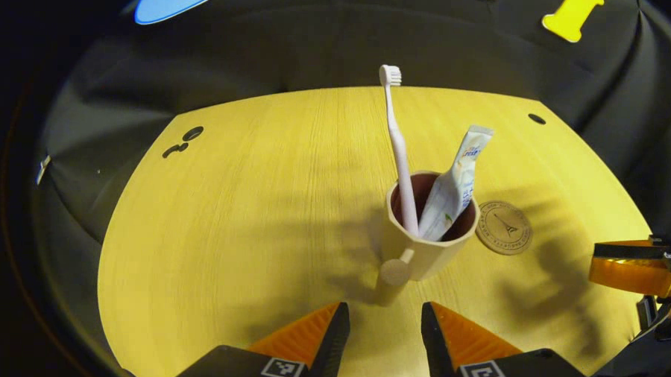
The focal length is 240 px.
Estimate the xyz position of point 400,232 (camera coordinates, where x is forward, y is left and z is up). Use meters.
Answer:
(0.162, -0.046, -0.035)

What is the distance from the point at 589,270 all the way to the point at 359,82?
0.615 metres

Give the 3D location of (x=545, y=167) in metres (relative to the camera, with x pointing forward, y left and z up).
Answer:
(0.324, -0.391, 0.056)

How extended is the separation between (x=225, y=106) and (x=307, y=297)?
0.532 m

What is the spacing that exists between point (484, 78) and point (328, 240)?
562 mm

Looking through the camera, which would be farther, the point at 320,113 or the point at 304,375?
the point at 320,113

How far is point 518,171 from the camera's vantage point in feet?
1.056

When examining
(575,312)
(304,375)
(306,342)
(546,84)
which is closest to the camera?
(304,375)

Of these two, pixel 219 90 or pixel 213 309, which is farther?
pixel 219 90

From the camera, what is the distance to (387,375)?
0.158m

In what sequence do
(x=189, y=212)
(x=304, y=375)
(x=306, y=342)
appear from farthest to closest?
(x=189, y=212) → (x=306, y=342) → (x=304, y=375)

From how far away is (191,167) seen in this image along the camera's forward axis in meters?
0.388

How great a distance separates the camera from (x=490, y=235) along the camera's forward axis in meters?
0.250

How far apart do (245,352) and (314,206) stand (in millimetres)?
236

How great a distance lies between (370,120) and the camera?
0.430m

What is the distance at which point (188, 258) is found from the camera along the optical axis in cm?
26.6

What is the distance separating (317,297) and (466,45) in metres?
0.578

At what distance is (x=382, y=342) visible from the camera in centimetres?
18.5

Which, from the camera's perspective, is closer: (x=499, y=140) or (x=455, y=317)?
(x=455, y=317)

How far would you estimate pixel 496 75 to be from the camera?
1.425ft

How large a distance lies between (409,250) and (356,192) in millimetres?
164

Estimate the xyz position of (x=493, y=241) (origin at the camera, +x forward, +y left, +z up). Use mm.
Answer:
(243, -194, -74)

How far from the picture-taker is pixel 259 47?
0.396 metres
